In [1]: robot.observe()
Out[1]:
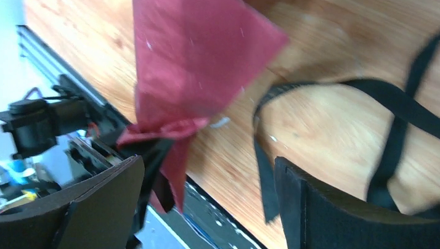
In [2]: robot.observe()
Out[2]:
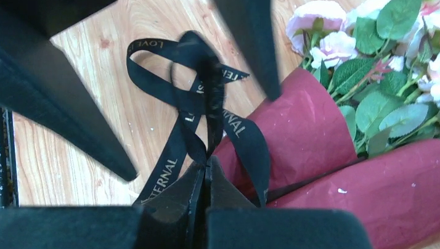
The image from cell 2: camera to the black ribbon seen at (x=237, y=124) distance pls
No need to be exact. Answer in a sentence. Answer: Judging by eye, the black ribbon seen at (x=237, y=124) is 0.21m from the camera.
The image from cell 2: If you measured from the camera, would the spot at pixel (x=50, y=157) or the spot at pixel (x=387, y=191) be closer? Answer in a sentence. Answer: Of the spot at pixel (x=387, y=191) and the spot at pixel (x=50, y=157), the one nearer the lens is the spot at pixel (x=387, y=191).
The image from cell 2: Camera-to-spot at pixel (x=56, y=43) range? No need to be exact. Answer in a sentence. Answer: The depth of the spot at pixel (x=56, y=43) is 0.34m.
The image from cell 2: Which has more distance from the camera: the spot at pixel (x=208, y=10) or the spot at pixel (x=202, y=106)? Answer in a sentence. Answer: Ranking the spot at pixel (x=202, y=106) and the spot at pixel (x=208, y=10) by depth, the farther comes out as the spot at pixel (x=208, y=10).
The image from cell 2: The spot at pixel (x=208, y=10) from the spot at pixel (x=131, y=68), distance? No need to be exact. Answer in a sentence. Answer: The distance from the spot at pixel (x=208, y=10) to the spot at pixel (x=131, y=68) is 0.15m.
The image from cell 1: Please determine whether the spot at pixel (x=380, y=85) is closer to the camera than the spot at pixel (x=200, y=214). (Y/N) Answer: Y.
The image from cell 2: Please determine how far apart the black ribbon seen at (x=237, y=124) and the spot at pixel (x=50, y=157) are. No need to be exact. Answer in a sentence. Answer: A straight line from the black ribbon seen at (x=237, y=124) to the spot at pixel (x=50, y=157) would be 0.20m long.
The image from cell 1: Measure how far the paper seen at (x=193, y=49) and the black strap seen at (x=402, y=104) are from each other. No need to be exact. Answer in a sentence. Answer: The real-world distance between the paper seen at (x=193, y=49) and the black strap seen at (x=402, y=104) is approximately 0.17m.
